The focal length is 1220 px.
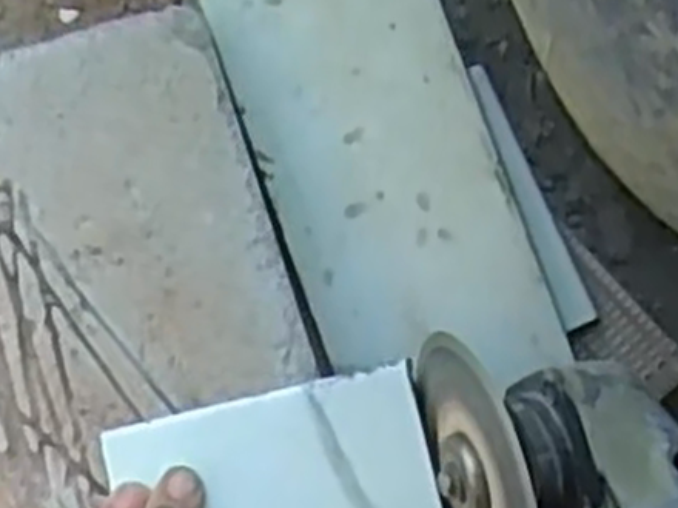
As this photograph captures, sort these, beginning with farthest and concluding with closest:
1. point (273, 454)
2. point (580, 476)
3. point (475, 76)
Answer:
point (475, 76) → point (273, 454) → point (580, 476)

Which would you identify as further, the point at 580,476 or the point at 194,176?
the point at 194,176

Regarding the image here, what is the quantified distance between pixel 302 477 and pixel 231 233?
3.67 inches

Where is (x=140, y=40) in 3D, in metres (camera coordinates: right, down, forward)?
(-0.075, -0.081, 0.466)

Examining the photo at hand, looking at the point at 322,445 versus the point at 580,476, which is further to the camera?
the point at 322,445

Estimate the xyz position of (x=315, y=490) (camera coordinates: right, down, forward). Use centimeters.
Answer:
(-0.8, 8.1, 41.7)

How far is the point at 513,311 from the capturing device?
45.3cm

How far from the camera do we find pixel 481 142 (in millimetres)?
459

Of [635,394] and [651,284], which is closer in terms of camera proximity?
[635,394]

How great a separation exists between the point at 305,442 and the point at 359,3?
0.173 metres

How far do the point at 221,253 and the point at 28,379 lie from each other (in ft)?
0.269

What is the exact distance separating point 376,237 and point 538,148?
0.316 feet

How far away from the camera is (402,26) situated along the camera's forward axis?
46.8 centimetres

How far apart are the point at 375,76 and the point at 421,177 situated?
4.4cm

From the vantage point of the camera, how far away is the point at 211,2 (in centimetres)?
49.2

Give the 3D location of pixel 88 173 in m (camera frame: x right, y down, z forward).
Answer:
(-0.092, -0.030, 0.452)

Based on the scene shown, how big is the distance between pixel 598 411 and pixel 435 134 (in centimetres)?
13.5

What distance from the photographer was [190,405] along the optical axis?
0.434 meters

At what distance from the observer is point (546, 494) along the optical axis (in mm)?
381

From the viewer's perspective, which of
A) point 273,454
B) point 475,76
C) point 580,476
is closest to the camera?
point 580,476

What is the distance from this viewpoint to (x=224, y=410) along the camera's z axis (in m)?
0.424

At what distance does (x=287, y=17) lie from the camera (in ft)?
1.584

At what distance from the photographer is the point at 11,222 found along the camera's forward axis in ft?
1.472
